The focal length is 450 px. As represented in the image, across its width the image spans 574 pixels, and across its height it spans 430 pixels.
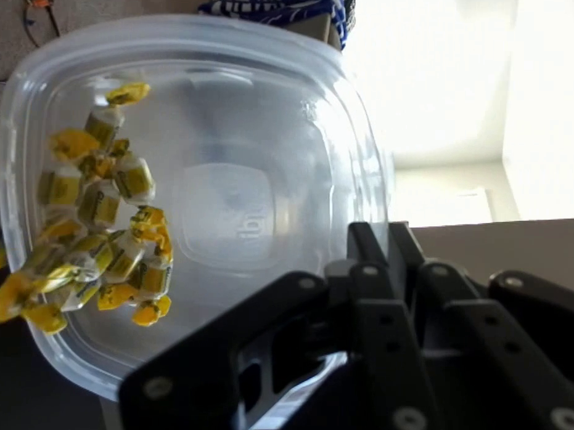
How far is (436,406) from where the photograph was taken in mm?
72

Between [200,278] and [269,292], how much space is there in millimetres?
122

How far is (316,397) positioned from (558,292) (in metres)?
0.072

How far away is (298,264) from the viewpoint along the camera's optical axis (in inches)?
8.70

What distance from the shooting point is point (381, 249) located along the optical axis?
16.1 cm

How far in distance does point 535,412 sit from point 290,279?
0.067 m

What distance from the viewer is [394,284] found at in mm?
145

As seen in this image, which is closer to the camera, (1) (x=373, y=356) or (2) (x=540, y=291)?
(1) (x=373, y=356)

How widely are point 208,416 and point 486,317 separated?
6.2 centimetres

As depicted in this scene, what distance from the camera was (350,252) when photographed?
0.156 meters

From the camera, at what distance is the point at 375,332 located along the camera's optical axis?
0.094 metres

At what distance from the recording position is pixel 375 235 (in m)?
0.160

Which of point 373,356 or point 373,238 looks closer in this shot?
point 373,356

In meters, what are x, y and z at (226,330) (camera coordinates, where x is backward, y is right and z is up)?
(-0.103, -0.014, -0.026)

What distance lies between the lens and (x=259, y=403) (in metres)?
0.107

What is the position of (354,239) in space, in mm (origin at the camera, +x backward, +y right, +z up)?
(-159, 24, -9)

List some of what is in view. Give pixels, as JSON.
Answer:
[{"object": "clear lunch box", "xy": [230, 214]}]
